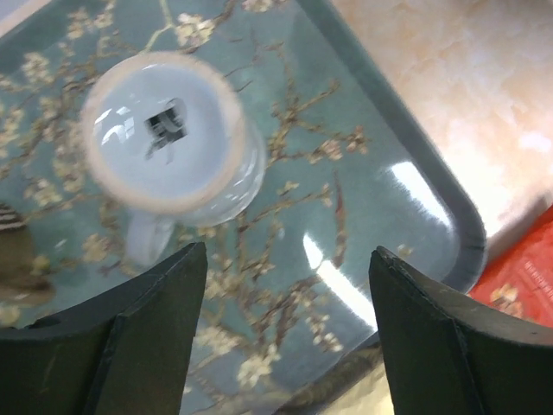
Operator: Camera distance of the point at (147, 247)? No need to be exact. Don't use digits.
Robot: twenty-four centimetres
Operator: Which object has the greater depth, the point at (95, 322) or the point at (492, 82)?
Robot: the point at (492, 82)
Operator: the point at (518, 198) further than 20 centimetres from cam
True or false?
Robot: true
